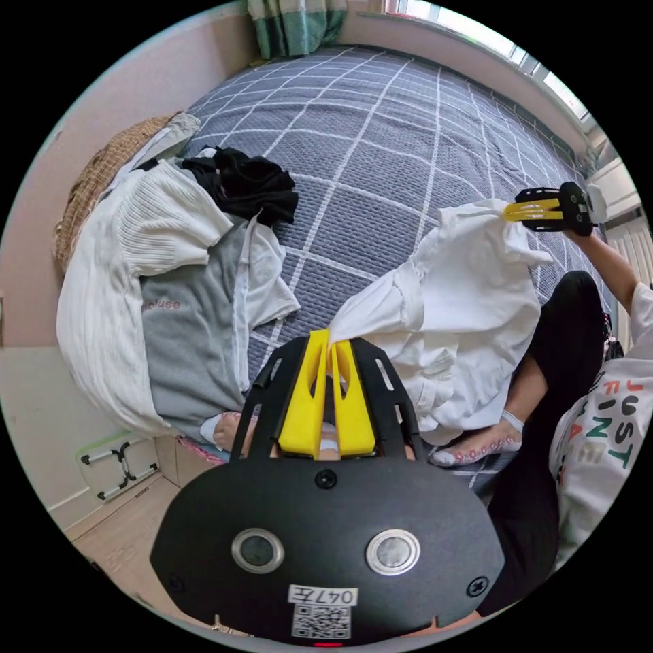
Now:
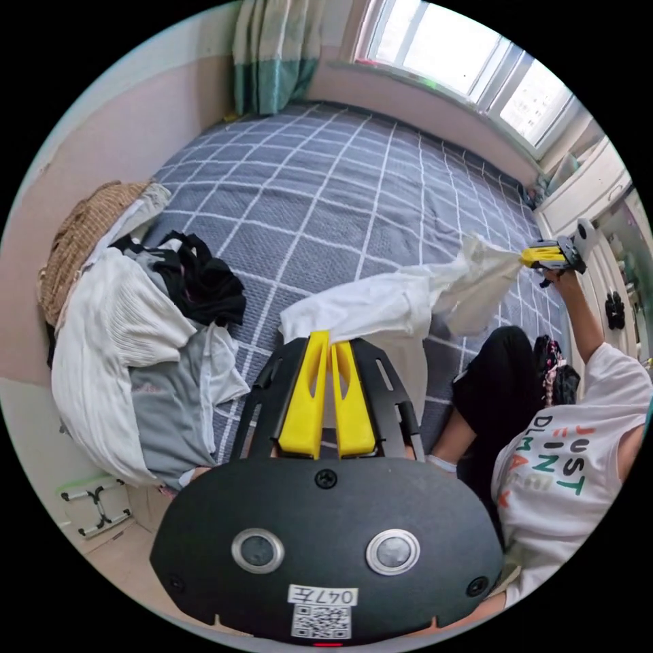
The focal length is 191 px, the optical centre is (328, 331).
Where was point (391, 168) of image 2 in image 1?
[446, 100]
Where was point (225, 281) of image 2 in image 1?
[272, 175]
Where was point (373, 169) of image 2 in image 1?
[428, 98]
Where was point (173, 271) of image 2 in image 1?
[206, 170]
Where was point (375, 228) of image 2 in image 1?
[442, 146]
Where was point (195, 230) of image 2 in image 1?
[231, 145]
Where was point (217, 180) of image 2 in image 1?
[253, 104]
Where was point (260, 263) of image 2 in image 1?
[312, 164]
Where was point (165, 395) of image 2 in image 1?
[186, 313]
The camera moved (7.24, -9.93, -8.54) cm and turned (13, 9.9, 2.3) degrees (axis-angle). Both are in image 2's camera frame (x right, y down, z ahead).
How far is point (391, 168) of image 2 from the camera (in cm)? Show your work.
Same point in image 1: (446, 100)
Lens distortion: too large to triangulate
Estimated depth ≈ 65.0 cm
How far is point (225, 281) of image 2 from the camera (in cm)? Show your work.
Same point in image 1: (272, 175)
Lens distortion: too large to triangulate
Estimated depth ≈ 38.7 cm
